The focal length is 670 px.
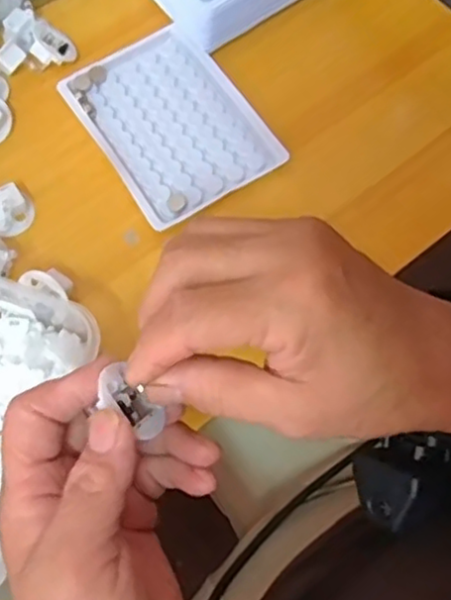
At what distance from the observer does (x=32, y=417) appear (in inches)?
9.82

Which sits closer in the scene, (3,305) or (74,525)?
(74,525)

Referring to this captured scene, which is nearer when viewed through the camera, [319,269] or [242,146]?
[319,269]

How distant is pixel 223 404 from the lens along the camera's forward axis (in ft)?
0.82

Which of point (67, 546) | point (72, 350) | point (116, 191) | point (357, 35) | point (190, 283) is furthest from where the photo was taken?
point (357, 35)

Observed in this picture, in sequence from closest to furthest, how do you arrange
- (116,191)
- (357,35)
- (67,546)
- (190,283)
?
(67,546) → (190,283) → (116,191) → (357,35)

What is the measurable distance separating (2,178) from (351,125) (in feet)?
0.73

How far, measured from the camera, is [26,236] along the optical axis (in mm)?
392

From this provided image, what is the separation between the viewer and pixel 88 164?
15.91 inches

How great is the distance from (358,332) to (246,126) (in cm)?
22.9

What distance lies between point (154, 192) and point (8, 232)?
0.09 m

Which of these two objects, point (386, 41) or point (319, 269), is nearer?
point (319, 269)

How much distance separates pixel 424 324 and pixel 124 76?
27.7 centimetres

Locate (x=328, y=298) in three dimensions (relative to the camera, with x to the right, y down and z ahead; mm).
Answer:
(33, -1, 224)

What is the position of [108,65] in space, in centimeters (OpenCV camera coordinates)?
(-7.8, -15.7, 43.6)

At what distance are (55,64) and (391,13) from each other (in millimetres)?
229

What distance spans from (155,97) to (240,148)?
0.07 metres

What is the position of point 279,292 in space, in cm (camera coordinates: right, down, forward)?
(1.7, -0.3, 22.3)

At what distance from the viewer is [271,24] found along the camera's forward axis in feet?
1.43

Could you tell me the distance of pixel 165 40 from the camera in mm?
445

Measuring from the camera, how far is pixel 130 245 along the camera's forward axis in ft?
1.28

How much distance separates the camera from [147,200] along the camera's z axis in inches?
15.83

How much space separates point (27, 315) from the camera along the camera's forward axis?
358 mm
